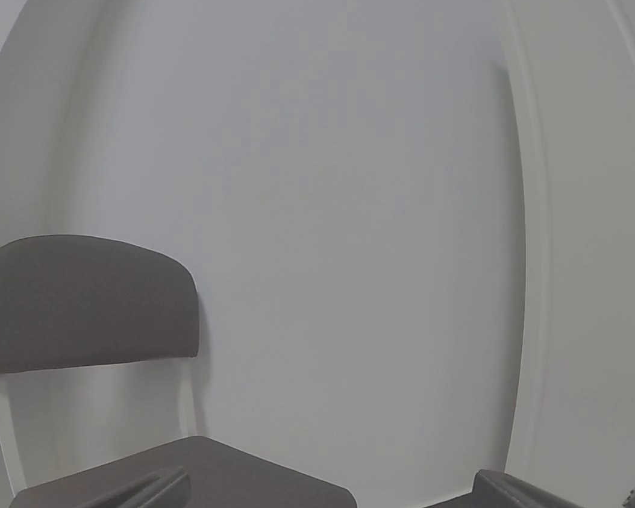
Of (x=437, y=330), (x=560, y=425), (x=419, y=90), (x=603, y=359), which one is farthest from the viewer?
(x=419, y=90)

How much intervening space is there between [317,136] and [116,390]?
0.73 meters

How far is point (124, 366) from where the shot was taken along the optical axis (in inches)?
22.31

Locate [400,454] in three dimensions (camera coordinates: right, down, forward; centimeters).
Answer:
(22.8, 53.5, 71.2)

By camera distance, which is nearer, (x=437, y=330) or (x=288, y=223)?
(x=288, y=223)

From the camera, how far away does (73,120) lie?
1.997ft

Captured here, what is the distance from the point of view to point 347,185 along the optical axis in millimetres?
762

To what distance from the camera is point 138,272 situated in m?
0.51

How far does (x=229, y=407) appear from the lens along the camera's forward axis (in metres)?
0.62

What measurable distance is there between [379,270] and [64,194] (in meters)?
0.75

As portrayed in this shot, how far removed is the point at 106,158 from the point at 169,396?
1.772 ft

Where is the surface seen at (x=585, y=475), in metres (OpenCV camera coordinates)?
(0.520, 0.392, 0.369)

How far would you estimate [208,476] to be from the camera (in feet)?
1.24

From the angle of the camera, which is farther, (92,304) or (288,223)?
(288,223)

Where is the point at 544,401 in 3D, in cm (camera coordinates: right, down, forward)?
(48.8, 29.1, 51.4)

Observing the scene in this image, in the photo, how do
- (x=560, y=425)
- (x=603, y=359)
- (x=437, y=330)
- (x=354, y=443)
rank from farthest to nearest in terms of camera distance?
(x=437, y=330) → (x=354, y=443) → (x=560, y=425) → (x=603, y=359)

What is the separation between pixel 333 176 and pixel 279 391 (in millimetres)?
519

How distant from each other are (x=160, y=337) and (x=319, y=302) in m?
0.35

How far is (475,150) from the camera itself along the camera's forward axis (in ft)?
2.96

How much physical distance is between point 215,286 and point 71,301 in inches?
11.69

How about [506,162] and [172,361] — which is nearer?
[172,361]

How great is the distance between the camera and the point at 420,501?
709 millimetres

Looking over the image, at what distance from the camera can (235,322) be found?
65.2 centimetres
